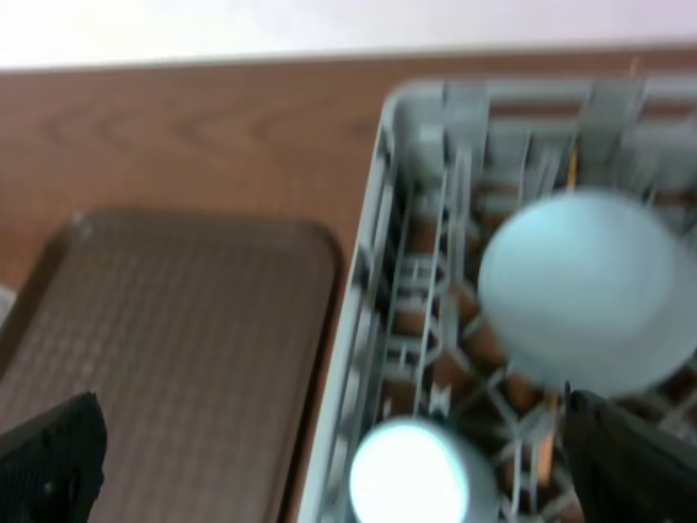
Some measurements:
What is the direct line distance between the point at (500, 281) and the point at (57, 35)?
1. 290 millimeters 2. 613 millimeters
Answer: 2. 613 millimeters
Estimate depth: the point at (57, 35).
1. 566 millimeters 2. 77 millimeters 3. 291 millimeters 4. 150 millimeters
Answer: 1. 566 millimeters
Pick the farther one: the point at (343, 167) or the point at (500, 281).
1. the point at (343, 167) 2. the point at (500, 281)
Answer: 1. the point at (343, 167)
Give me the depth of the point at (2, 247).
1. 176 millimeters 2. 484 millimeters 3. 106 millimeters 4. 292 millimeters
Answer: 2. 484 millimeters
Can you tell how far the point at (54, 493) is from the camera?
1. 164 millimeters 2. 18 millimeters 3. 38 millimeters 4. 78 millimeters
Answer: 4. 78 millimeters
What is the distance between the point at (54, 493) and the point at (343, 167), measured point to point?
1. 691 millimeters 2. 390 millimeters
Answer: 2. 390 millimeters
